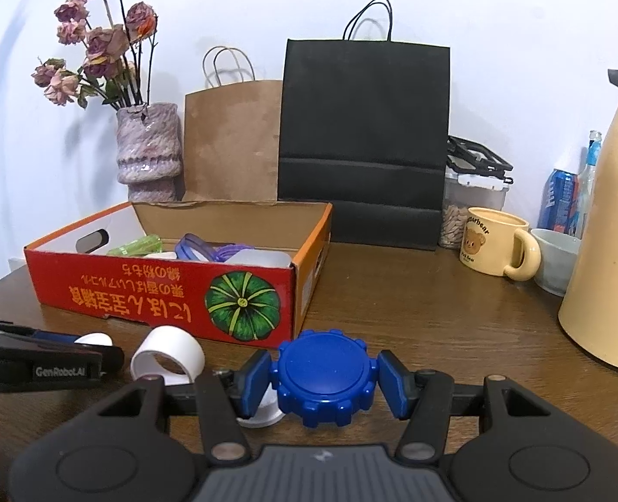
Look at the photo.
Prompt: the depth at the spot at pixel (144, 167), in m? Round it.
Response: About 0.52 m.

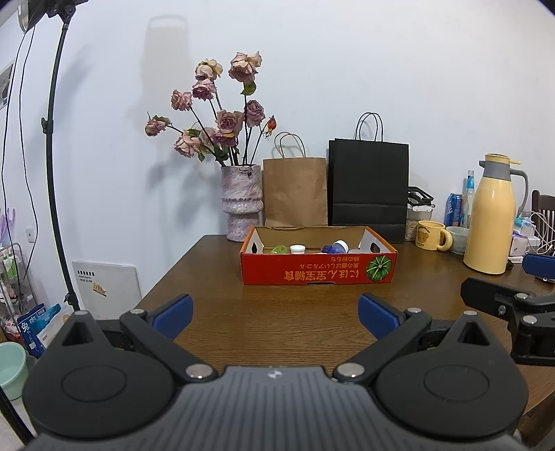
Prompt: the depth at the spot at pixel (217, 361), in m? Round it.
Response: About 0.31 m.

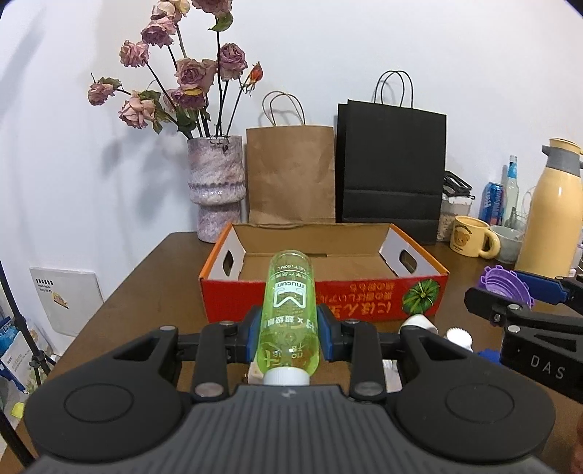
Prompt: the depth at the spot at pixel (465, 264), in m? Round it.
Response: About 0.51 m.

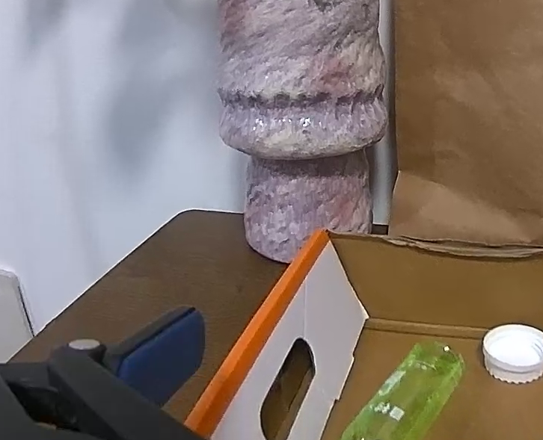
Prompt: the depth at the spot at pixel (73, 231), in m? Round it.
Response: About 0.70 m.

